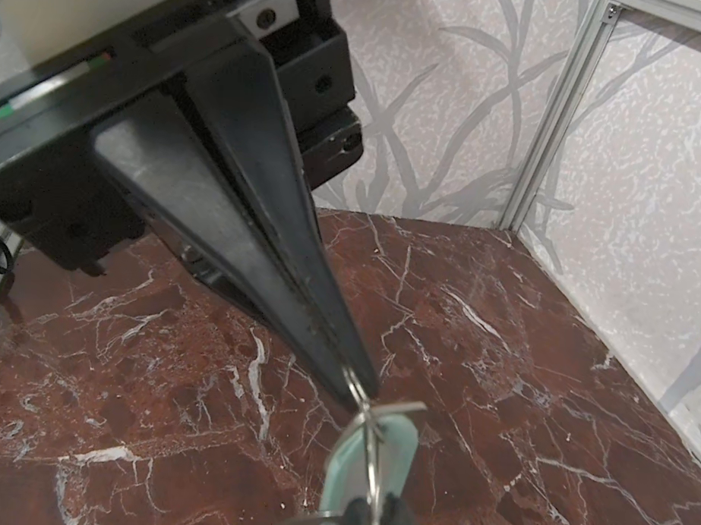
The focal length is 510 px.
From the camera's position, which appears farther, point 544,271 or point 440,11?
point 544,271

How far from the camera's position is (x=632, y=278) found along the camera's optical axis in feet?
2.30

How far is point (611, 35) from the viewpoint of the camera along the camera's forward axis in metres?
0.75

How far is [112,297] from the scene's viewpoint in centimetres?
52.2

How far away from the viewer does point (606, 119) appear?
754 mm

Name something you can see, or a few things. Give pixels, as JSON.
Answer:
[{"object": "keyring", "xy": [372, 456]}]

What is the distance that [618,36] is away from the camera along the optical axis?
2.412ft

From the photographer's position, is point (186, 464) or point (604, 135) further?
point (604, 135)

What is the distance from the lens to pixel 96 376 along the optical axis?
1.469 ft

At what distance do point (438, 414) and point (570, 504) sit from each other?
13.7cm

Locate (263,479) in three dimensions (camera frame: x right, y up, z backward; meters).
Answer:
(-0.066, -0.157, -0.415)

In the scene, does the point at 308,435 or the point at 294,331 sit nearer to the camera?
the point at 294,331

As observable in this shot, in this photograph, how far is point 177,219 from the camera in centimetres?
11.3

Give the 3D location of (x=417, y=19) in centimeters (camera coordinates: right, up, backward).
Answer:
(9.7, 32.9, -71.6)

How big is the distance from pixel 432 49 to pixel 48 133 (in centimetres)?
71.3

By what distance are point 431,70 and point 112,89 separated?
2.330 feet

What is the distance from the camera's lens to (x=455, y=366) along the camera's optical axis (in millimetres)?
575

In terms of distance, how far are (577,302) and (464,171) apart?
273mm
